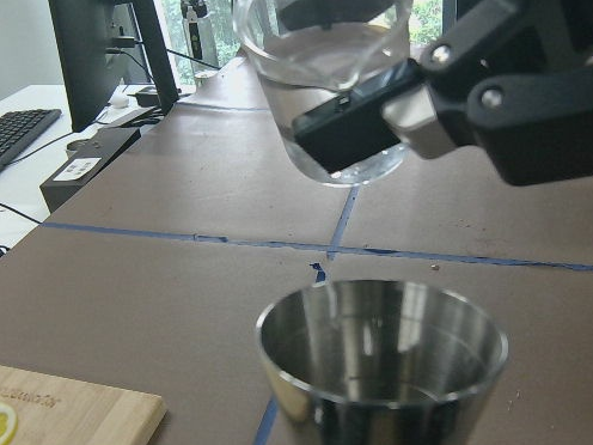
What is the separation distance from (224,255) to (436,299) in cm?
44.8

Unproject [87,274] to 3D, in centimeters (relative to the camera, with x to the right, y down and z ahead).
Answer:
(-23.7, 5.9, 64.8)

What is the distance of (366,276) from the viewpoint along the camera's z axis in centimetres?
58.9

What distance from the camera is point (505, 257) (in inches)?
23.16

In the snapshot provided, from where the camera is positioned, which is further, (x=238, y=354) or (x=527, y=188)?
(x=527, y=188)

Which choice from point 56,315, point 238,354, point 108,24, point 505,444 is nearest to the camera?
point 505,444

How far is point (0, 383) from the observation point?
496 millimetres

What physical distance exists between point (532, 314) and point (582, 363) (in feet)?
0.219

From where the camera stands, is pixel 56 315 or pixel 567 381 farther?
pixel 56 315

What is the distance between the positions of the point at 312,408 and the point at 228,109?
920 mm

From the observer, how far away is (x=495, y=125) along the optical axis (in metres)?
0.113

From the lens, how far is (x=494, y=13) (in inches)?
4.90

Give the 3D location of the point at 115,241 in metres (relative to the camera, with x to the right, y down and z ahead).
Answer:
(-0.224, 0.023, 0.702)

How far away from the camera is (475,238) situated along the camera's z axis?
0.621 metres

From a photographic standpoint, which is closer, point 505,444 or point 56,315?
point 505,444

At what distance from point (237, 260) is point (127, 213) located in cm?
20.3

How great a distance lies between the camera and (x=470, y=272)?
1.884 feet

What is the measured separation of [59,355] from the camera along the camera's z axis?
54.3cm

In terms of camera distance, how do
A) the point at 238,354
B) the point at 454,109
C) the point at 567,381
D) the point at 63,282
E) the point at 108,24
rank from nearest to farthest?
the point at 454,109, the point at 567,381, the point at 238,354, the point at 63,282, the point at 108,24

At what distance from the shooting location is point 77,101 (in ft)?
2.975

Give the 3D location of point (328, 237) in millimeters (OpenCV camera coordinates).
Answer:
(38, 18, 657)

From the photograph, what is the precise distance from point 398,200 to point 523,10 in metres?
0.591

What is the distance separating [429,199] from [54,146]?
889 mm
